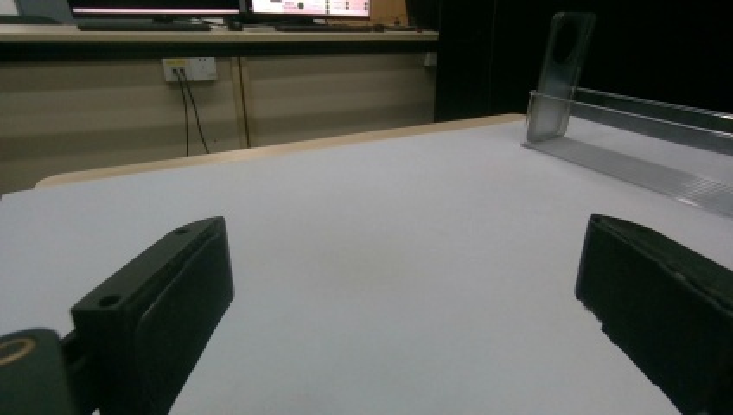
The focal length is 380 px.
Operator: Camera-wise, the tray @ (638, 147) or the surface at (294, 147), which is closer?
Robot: tray @ (638, 147)
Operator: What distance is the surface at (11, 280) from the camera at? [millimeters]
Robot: 239
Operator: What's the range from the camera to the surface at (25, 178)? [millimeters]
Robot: 1195
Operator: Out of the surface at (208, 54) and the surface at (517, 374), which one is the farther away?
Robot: surface at (208, 54)
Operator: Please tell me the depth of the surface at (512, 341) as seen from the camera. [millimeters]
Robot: 208
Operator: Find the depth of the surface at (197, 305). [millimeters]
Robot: 78
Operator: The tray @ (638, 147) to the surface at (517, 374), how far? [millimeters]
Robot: 358
